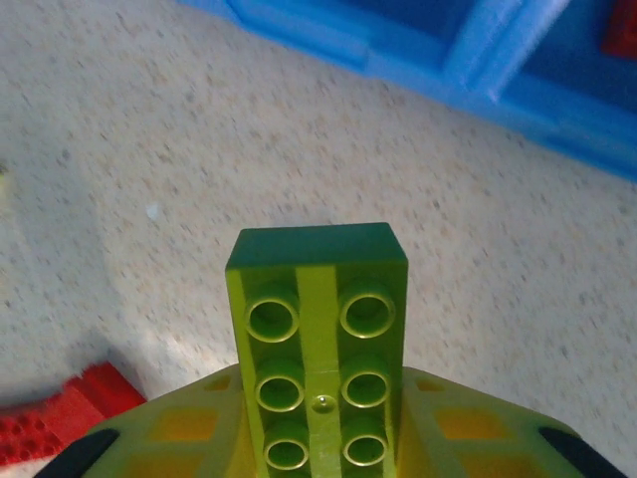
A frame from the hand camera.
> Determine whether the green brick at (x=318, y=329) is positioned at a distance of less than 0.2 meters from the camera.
Yes
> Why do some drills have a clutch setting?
The clutch limits the turning force so screws aren't overdriven or stripped.
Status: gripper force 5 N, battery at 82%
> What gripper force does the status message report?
5 N
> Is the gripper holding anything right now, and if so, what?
Yes, it is holding a green toy building block with round hollow tubes on the side facing the camera.
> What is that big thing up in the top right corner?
A blue plastic bin or tray
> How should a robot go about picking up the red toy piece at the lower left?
Grip it gently but firmly by its flat sides, so it doesn't slip or tip over.
